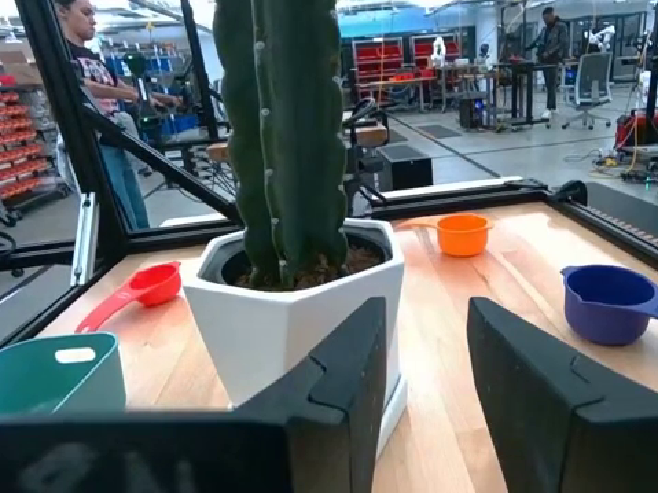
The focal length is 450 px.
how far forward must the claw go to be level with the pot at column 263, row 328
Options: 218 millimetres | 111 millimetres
111 millimetres
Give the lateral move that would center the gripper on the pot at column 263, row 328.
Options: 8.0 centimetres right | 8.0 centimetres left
8.0 centimetres left
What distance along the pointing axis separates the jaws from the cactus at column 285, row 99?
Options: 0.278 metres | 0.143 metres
0.143 metres
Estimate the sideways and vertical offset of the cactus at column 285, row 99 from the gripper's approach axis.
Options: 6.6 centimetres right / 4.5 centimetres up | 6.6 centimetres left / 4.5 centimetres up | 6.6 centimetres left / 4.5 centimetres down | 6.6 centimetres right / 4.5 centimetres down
6.6 centimetres left / 4.5 centimetres up
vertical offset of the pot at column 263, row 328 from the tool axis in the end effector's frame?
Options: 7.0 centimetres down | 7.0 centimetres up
7.0 centimetres down
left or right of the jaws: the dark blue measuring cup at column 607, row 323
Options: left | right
right
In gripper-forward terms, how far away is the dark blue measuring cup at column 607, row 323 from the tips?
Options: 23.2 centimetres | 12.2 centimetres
23.2 centimetres
